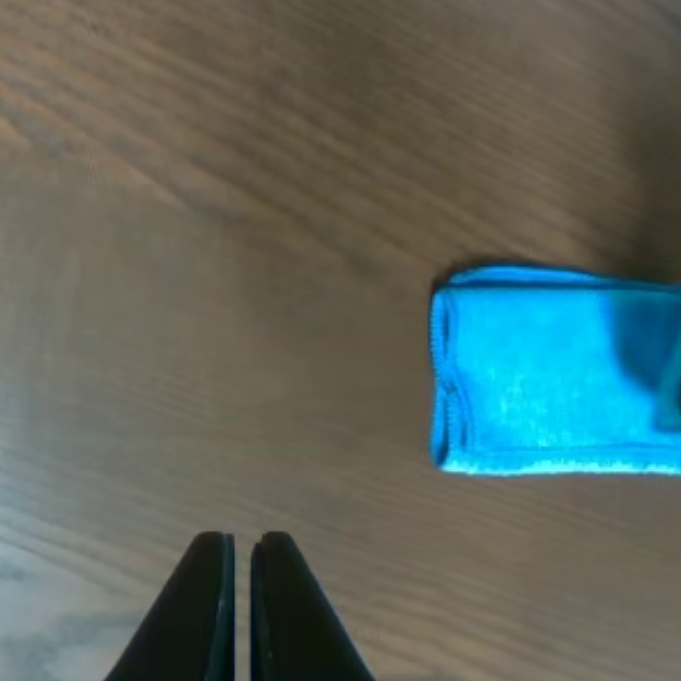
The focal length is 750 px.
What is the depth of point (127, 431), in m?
0.35
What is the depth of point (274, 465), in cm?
36.3
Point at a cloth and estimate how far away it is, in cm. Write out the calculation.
Position in the image: (571, 350)
Edges: (641, 284), (641, 472)
Size in pixels = 472 − 284 = 188 px
Actual size ≈ 10.3 cm
Depth = focal length × actual size / size in pixels = 750 × 10.3 / 188 = 41.1 cm
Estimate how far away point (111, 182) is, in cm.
35.0
